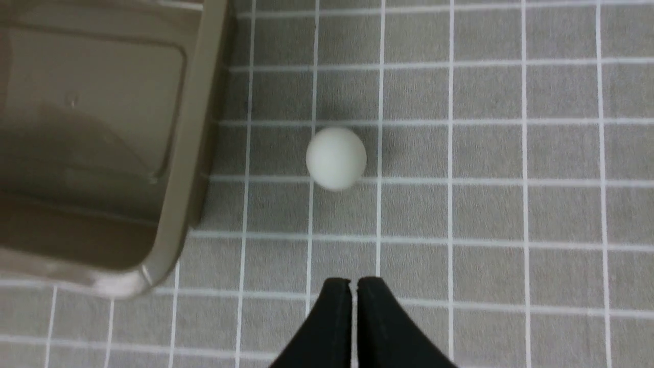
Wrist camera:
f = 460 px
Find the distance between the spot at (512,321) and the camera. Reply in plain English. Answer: From the lens, the spot at (512,321) is about 305 mm away.
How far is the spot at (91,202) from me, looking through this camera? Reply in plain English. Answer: The spot at (91,202) is at a depth of 345 mm.
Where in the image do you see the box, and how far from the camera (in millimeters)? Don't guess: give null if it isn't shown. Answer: (101,128), 350 mm
